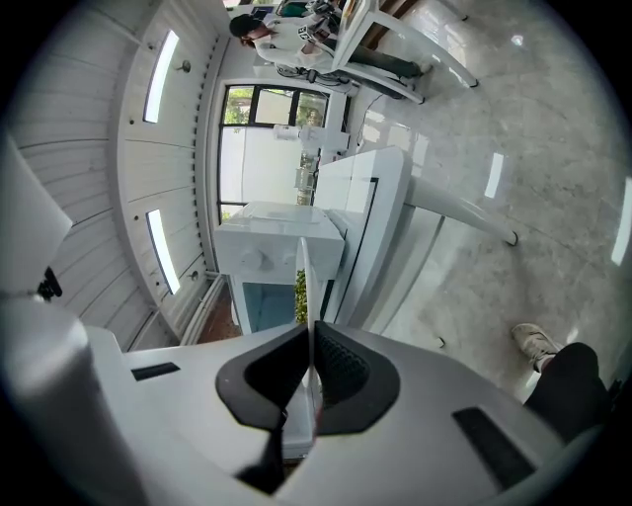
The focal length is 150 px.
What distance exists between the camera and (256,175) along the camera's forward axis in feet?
9.377

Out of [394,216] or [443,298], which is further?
[443,298]

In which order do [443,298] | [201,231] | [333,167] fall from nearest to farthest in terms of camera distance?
[333,167], [443,298], [201,231]

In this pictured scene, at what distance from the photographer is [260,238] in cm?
25.2

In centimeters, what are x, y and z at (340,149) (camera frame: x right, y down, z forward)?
(42.2, -180.1, 231.6)

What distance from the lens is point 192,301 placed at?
2.560 meters

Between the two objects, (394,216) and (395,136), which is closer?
(394,216)

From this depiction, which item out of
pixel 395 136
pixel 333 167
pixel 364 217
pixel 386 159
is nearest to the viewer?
pixel 386 159

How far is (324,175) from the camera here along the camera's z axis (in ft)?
1.875

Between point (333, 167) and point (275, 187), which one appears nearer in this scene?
point (333, 167)

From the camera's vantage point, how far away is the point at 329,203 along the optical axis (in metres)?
0.473

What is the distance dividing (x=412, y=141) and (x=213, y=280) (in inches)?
174.13

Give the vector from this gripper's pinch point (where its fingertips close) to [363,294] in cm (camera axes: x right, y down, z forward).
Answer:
(9.0, 2.0, 14.1)

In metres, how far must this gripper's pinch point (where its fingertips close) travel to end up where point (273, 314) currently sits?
0.534

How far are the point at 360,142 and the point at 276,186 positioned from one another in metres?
1.943

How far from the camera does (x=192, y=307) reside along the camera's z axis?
2.538 meters

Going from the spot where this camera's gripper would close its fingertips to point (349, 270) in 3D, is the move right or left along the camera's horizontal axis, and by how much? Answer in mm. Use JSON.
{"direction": "right", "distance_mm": 73}

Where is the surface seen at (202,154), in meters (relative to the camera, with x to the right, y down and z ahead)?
(-2.164, -1.862, 2.148)

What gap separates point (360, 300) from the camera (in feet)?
0.834

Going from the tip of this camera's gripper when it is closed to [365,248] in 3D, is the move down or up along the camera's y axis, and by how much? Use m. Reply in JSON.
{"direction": "up", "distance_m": 0.059}

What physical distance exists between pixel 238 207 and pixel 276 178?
1.063m

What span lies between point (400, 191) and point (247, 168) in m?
3.468

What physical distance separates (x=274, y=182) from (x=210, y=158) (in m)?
1.393

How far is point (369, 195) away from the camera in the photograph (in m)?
0.232

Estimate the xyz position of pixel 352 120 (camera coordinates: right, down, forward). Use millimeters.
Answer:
(635, -2339, 2103)

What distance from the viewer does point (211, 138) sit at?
211.8 centimetres

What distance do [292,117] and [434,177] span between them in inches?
120.43
